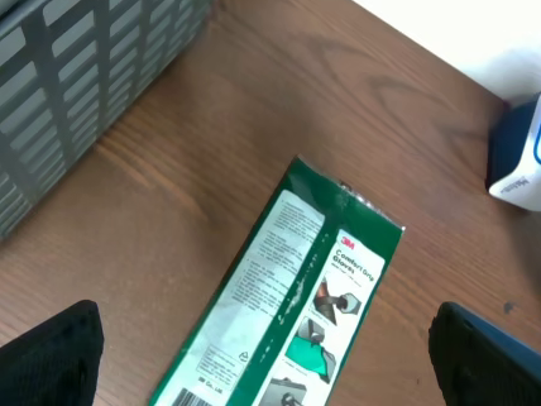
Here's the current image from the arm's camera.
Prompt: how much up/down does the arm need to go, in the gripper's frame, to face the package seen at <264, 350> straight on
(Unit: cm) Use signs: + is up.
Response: -21.7

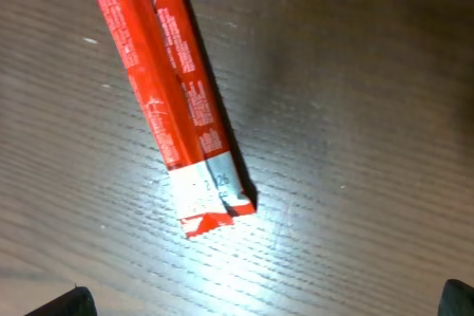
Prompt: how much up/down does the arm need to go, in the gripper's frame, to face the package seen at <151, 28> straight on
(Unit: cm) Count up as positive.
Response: 7.3

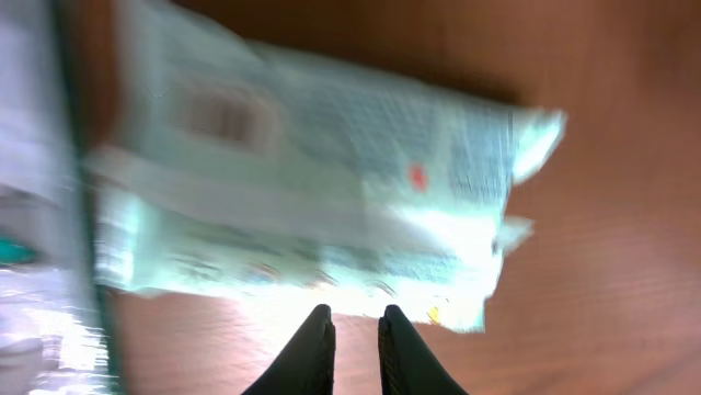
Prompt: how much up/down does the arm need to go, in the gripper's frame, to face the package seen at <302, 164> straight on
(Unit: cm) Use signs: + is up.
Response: 2.9

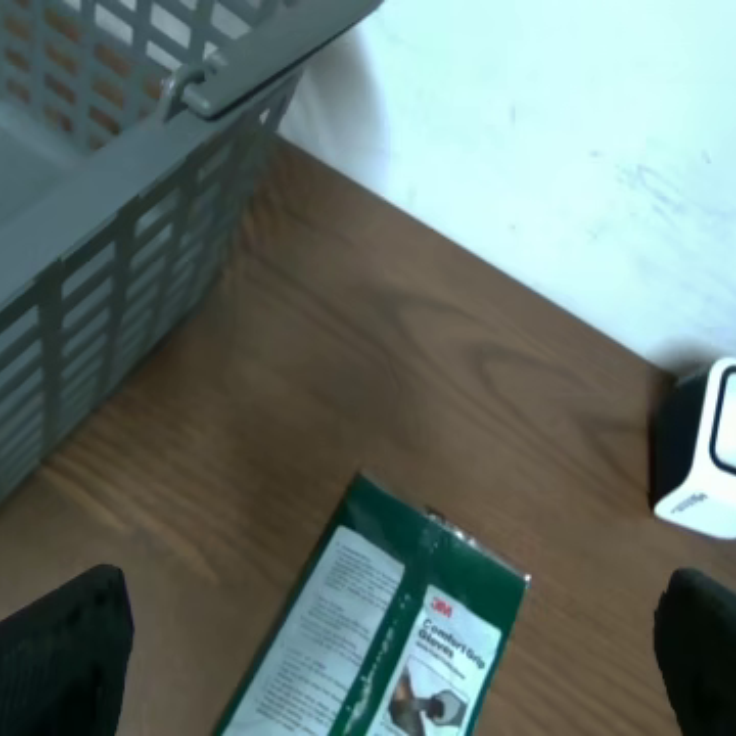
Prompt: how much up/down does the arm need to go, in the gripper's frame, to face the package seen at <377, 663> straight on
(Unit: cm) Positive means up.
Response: -26.0

